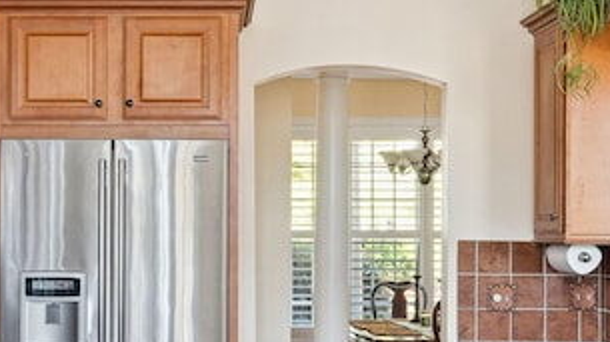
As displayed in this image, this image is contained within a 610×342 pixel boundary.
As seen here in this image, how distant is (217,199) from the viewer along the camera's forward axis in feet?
13.4

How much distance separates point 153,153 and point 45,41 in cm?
63

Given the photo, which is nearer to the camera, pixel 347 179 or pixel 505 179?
pixel 505 179

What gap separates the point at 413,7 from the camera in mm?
4857

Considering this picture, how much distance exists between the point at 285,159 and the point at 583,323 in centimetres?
188

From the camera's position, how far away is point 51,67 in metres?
4.10

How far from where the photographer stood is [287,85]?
18.8ft

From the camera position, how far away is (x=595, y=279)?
479cm

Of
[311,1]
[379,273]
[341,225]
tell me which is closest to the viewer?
[311,1]

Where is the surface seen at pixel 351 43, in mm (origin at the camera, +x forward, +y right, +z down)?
(4822, 206, -584)

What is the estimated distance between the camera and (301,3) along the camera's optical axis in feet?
15.7

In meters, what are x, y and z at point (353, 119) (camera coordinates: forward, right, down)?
(8.53, 0.38, -0.42)

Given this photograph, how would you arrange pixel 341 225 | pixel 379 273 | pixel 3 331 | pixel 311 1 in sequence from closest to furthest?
pixel 3 331 → pixel 311 1 → pixel 341 225 → pixel 379 273

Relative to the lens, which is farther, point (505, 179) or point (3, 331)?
point (505, 179)

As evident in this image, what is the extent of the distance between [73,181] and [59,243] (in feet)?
0.83

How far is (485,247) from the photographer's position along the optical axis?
4.84 meters

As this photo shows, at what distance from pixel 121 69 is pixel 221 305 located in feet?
3.36

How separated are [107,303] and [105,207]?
1.25 ft

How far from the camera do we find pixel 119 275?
4015mm

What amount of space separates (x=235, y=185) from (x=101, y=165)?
54cm

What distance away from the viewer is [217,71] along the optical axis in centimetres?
415

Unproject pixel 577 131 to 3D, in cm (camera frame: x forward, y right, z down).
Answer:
(432, 109, -16)
